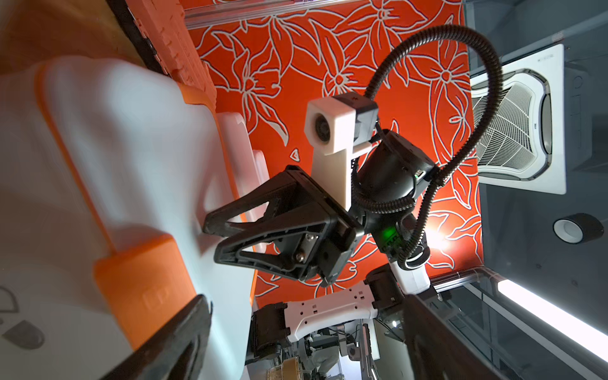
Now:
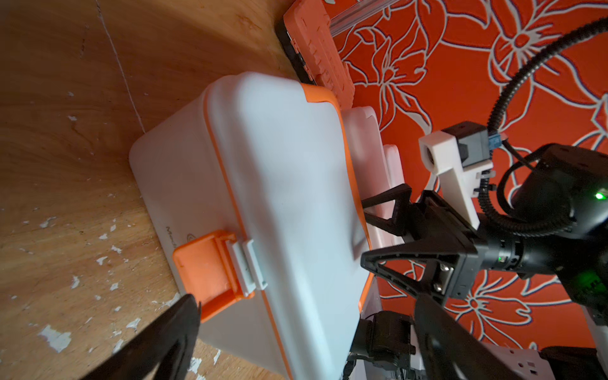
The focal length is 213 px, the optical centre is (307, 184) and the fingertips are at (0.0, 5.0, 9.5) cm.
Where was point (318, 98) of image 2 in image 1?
[195, 100]
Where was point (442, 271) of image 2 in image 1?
[307, 241]
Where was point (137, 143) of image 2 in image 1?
out of view
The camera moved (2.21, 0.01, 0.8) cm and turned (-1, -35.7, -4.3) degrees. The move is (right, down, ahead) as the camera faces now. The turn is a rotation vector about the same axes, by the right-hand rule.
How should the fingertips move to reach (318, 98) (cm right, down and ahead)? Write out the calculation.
Match in image 1: (195, 100)
Lens distortion: small
With the camera's turn undone = (195, 100) rotated by (1, 35.7, 4.3) degrees = (342, 102)
Parallax in x = 342 - 318 = 24 px
Pixels from centre = 342 - 307 = 35 px
Depth = (focal length * move right - pixels from centre * move ahead) / parallax = (213 * 2.21 - 35 * 0.8) / 24 = (470.73 - 28) / 24 = 442.73 / 24 = 18.4 cm
Right of the camera ~ 1.0 cm
Down from the camera ~ -6.9 cm
From the fingertips = (right, down, depth) - fingertips = (1.0, -6.9, 18.4) - (0.0, 5.0, 9.5) = (1.0, -11.9, 8.9) cm
Between the fingers? no
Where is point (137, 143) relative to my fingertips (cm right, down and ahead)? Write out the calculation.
Match in image 1: out of view, so can't triangulate
Estimated depth ~ 17.8 cm
Right of the camera ~ -14.2 cm
Down from the camera ~ -3.2 cm
From the fingertips = (right, down, depth) - fingertips = (-14.2, -3.2, 17.8) - (0.0, 5.0, 9.5) = (-14.2, -8.2, 8.3) cm
Between the fingers? no
